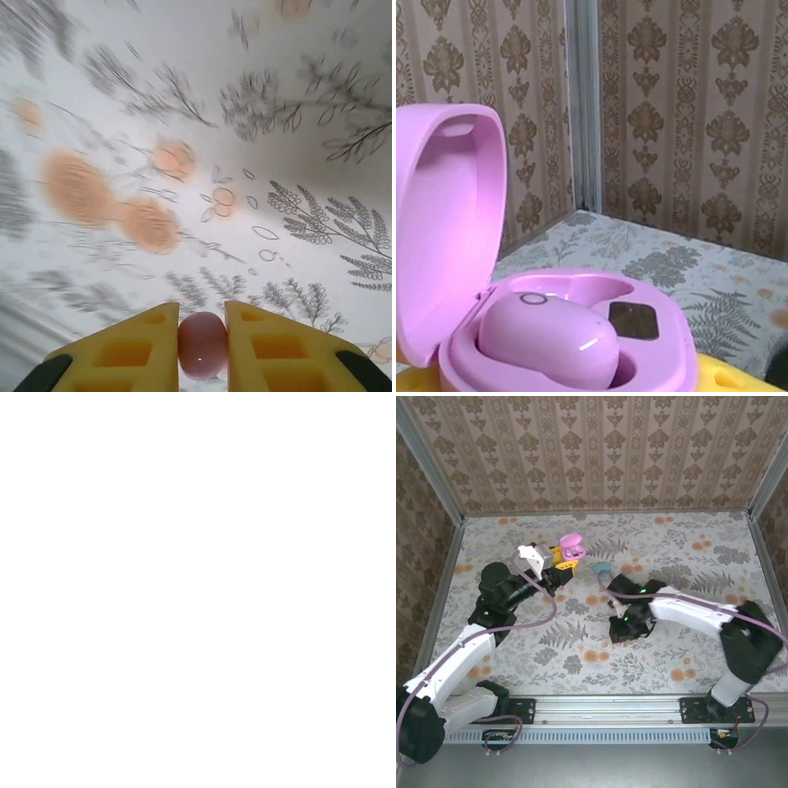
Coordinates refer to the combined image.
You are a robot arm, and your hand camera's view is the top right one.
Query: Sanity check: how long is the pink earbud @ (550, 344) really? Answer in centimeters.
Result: About 2.0 centimetres.
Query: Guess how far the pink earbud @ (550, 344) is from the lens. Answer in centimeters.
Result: About 6.8 centimetres.
